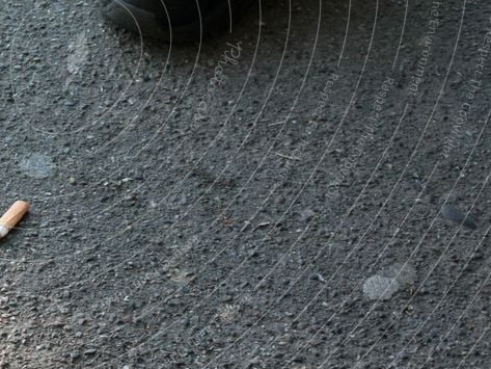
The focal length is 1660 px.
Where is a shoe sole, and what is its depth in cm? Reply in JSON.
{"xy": [180, 31], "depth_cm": 116.7}
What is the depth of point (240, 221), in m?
1.06
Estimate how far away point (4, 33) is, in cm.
117.1
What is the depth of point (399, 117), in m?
1.12
